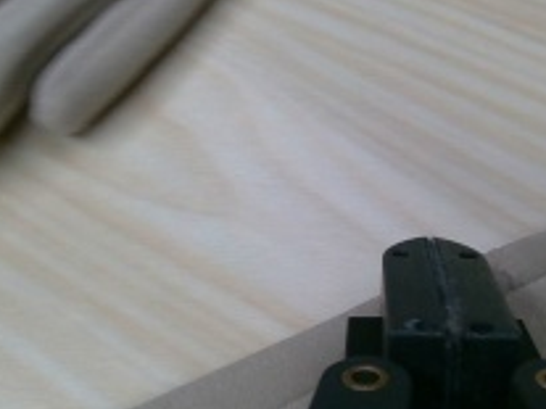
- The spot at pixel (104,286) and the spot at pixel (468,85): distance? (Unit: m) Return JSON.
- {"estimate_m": 0.099}
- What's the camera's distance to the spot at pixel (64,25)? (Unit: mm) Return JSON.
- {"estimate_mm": 153}
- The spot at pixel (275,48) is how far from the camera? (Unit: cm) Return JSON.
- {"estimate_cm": 15.9}
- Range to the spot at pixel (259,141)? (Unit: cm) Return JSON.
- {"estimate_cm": 14.5}
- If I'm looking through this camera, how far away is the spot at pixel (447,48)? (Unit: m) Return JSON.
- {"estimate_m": 0.149}
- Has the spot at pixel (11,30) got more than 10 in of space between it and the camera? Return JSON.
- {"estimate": false}
